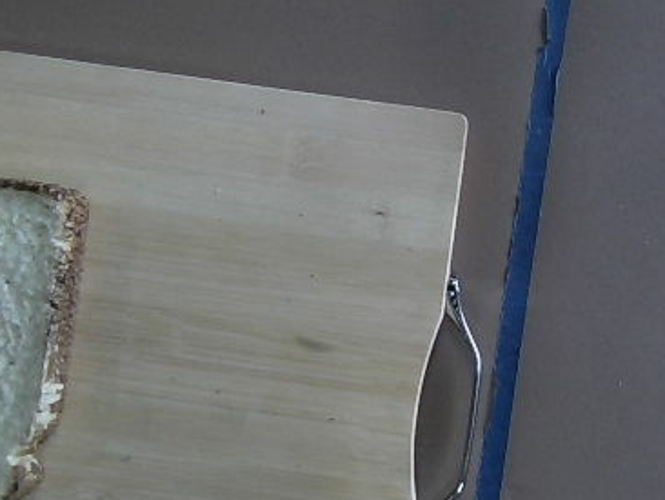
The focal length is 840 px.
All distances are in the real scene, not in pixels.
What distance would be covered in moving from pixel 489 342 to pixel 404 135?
0.09m

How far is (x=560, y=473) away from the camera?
344 mm

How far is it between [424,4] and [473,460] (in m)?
0.19

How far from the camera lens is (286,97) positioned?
13.82 inches

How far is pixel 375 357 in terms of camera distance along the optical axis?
34.3 cm

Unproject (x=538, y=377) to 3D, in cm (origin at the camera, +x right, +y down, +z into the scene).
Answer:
(8.7, 5.4, 34.6)

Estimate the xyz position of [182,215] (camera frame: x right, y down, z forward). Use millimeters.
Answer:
(-61, -14, 354)

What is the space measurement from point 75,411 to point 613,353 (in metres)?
0.23

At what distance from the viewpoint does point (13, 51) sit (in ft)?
1.23

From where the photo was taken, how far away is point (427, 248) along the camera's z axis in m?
0.34

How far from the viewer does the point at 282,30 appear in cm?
36.2

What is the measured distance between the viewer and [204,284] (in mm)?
352

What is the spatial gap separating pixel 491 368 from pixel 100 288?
6.49 inches

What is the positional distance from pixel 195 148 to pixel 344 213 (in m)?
0.07

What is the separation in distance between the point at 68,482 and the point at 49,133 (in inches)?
5.66

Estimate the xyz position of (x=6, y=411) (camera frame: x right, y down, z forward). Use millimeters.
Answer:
(-132, 66, 356)

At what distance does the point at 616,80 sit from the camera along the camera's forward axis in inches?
13.58

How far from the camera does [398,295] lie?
0.34 m
